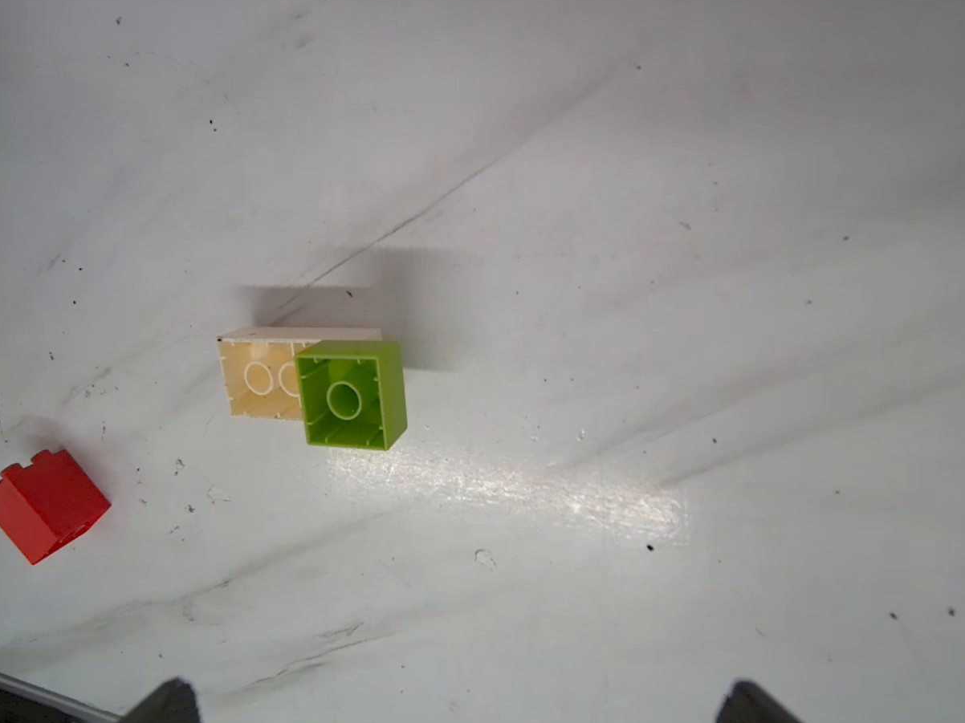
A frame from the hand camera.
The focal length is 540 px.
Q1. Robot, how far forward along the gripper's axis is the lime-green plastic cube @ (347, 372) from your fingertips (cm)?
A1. Approx. 11.1 cm.

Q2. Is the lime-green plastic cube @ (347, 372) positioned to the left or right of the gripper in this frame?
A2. Pretty sure it's left.

